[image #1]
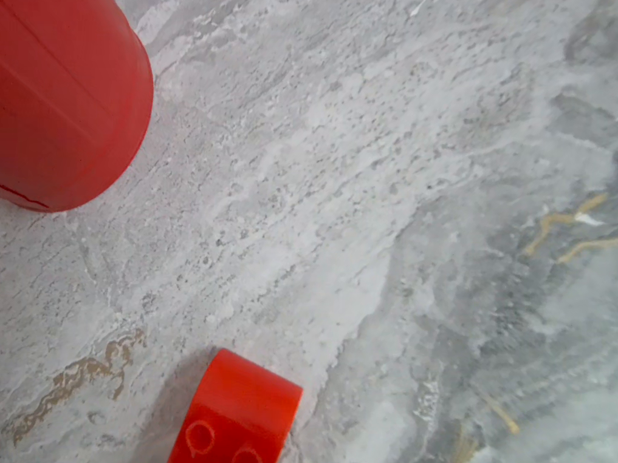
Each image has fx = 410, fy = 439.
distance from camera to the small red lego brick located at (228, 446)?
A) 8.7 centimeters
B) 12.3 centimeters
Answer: B
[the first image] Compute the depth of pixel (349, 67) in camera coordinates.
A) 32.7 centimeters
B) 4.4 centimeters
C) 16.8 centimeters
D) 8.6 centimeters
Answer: C
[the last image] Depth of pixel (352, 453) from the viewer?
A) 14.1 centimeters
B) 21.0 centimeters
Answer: A
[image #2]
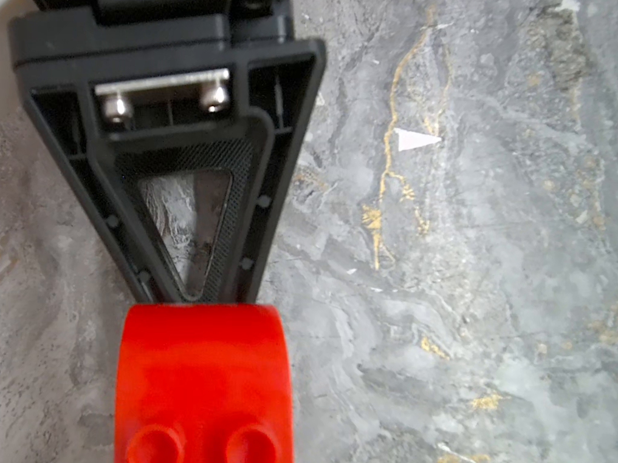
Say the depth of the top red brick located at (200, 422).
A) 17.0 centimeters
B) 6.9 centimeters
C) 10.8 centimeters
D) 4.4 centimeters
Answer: B
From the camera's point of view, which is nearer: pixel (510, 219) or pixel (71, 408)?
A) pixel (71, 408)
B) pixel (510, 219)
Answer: A
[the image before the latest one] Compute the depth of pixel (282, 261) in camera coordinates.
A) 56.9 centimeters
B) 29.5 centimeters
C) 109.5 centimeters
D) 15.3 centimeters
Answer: D
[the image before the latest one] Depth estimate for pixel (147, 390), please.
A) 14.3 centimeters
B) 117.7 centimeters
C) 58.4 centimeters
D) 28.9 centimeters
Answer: A
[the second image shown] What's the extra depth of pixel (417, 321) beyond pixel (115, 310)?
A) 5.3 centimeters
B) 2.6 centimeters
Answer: B
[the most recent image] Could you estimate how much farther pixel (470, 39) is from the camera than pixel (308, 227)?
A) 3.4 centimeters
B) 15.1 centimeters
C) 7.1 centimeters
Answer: A
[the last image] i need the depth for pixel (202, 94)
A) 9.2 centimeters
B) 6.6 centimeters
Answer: A
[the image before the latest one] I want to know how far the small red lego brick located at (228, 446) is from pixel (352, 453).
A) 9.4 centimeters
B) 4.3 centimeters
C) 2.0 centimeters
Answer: B
